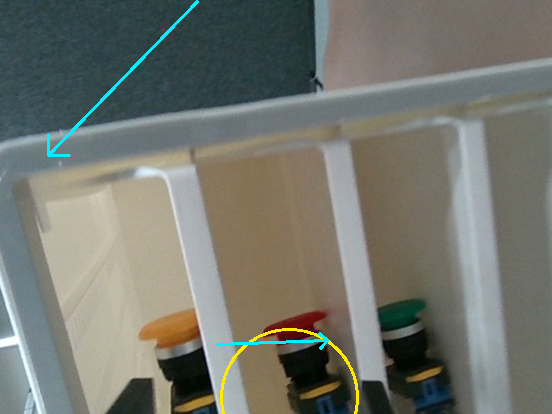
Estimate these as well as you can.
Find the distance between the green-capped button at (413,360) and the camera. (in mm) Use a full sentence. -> The green-capped button at (413,360) has a depth from the camera of 296 millimetres.
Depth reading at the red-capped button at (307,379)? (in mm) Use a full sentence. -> In this image, the depth of the red-capped button at (307,379) is roughly 274 millimetres.
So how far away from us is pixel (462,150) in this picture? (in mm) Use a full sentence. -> Seen from the camera, pixel (462,150) lies at a depth of 231 millimetres.
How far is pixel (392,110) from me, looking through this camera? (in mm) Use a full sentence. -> Pixel (392,110) has a depth from the camera of 206 millimetres.
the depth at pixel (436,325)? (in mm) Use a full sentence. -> The distance from the camera to pixel (436,325) is 293 millimetres.
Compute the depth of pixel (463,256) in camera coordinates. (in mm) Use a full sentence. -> Seen from the camera, pixel (463,256) lies at a depth of 252 millimetres.
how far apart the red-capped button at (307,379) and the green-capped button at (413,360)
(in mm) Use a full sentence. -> Taking depth into account, the red-capped button at (307,379) and the green-capped button at (413,360) are 71 millimetres apart.
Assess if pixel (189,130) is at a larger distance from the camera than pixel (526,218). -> No
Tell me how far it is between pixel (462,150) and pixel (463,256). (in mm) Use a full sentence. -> The straight-line distance between pixel (462,150) and pixel (463,256) is 57 millimetres.
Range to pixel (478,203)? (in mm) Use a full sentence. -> The camera sees pixel (478,203) at a depth of 232 millimetres.
